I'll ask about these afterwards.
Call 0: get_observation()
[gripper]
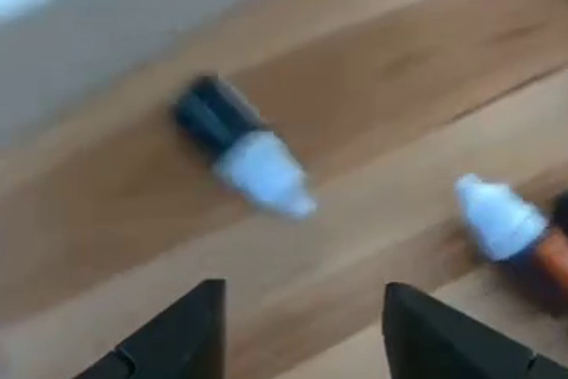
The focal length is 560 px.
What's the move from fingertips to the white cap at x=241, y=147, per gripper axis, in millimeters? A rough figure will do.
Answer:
17 to the left / 18 up / 61 forward
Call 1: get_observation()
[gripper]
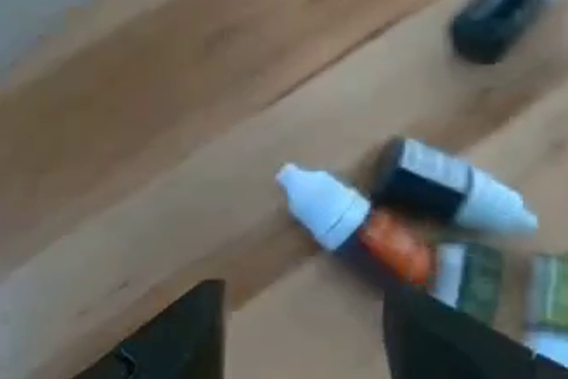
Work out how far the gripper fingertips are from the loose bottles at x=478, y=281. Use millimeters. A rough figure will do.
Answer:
69
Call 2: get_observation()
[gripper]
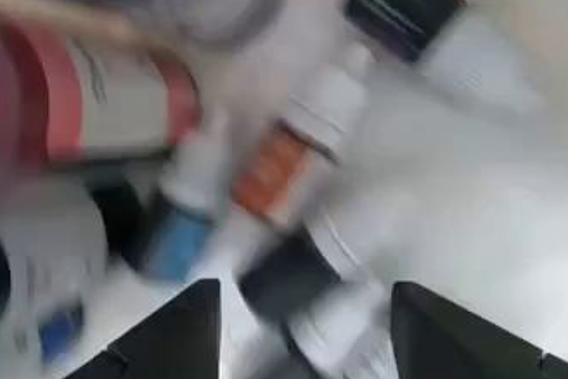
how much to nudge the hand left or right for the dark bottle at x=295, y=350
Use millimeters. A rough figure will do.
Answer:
2 to the left
